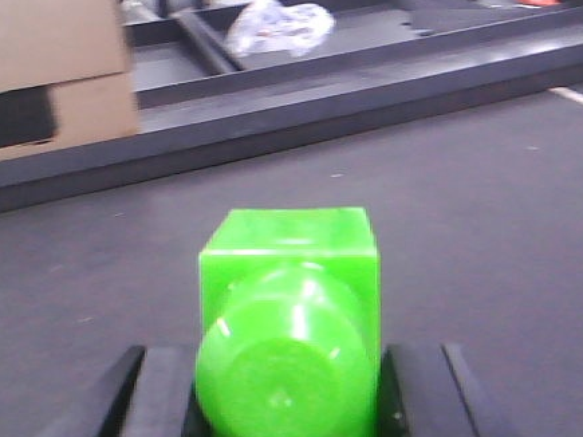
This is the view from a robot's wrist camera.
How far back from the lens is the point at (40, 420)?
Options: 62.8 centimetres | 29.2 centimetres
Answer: 62.8 centimetres
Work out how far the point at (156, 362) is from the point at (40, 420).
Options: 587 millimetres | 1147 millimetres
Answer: 587 millimetres
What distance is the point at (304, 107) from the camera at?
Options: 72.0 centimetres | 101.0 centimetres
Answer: 101.0 centimetres
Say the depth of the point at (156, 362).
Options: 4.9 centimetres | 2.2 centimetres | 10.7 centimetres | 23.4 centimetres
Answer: 10.7 centimetres
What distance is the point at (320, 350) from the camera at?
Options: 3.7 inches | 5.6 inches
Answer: 3.7 inches
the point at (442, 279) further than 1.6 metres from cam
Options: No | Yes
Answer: No
